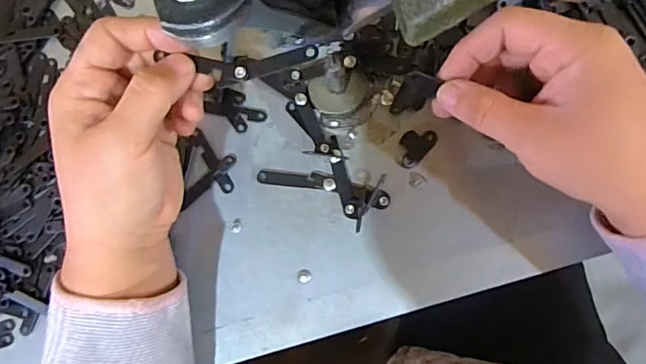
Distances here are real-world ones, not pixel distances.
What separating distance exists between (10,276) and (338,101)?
0.839 feet

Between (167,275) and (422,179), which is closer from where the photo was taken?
(167,275)

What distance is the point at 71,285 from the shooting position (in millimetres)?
250

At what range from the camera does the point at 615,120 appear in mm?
217

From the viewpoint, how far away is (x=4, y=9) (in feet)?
1.20

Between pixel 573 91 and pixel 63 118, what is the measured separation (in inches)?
9.29

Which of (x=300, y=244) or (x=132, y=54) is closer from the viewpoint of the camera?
(x=132, y=54)

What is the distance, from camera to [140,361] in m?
0.26

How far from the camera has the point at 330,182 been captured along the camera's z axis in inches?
12.82

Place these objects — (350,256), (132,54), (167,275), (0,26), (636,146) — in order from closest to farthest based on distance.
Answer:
1. (636,146)
2. (132,54)
3. (167,275)
4. (350,256)
5. (0,26)

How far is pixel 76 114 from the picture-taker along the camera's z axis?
23.4 cm

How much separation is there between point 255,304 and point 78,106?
16.5 centimetres

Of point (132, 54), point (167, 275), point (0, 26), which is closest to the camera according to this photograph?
point (132, 54)

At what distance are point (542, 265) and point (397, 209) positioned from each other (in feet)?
0.31

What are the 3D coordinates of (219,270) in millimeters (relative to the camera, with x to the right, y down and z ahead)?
(-70, 60, 332)

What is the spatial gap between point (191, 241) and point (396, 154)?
0.15m

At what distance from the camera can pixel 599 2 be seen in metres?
0.31

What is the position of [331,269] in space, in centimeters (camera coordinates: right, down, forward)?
(0.6, 5.7, 32.2)

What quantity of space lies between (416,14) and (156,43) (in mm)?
146

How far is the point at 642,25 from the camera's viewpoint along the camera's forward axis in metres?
0.31

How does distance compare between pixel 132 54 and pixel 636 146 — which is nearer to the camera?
pixel 636 146

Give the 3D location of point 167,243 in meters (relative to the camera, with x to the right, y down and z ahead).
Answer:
(-0.090, 0.036, 0.285)

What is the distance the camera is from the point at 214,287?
13.04 inches
